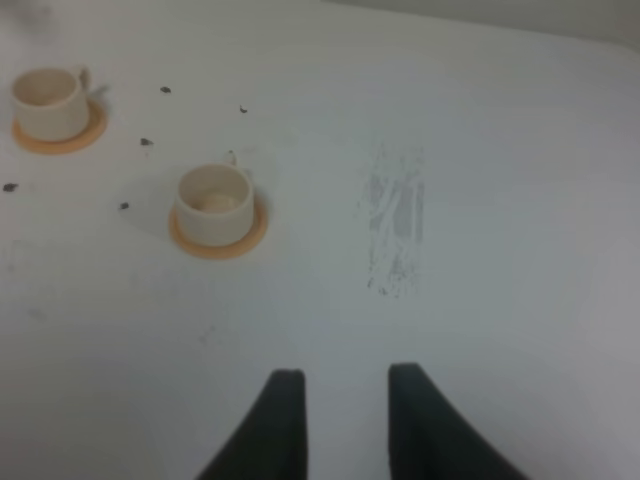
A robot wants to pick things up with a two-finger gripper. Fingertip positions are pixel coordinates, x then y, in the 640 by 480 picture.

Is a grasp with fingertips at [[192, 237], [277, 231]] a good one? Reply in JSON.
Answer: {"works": false, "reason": "finger_hits_object"}

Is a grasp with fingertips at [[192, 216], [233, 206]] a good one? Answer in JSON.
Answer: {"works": false, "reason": "too_narrow"}

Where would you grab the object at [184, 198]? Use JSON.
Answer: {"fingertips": [[162, 219], [268, 212]]}

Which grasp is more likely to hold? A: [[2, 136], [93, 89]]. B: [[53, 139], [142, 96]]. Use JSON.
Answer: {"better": "A", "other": "finger_hits_object"}

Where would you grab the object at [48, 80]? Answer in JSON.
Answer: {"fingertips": [[3, 123], [102, 103]]}

